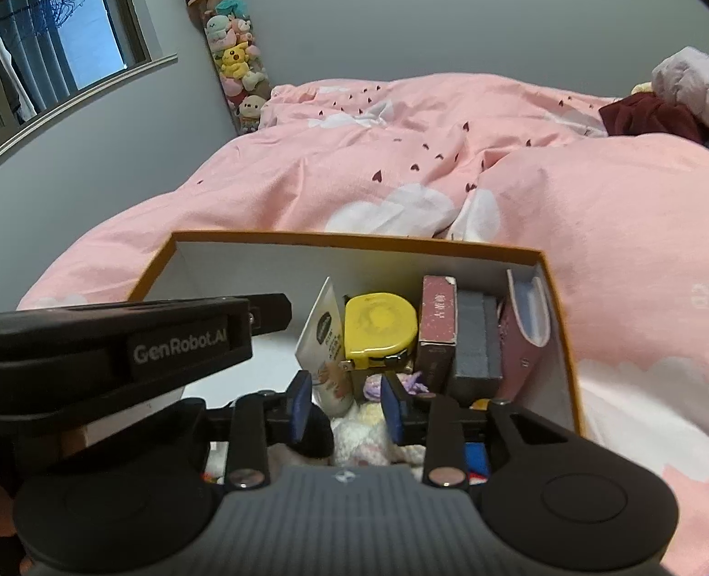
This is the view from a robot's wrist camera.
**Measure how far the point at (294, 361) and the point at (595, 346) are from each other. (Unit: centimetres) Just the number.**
24.2

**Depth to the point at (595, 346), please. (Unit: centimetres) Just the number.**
18.5

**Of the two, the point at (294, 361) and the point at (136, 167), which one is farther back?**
point at (136, 167)

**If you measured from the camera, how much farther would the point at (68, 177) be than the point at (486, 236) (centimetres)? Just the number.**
56.4

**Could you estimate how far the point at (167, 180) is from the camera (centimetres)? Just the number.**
138.5

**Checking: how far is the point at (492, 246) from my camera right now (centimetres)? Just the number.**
21.3

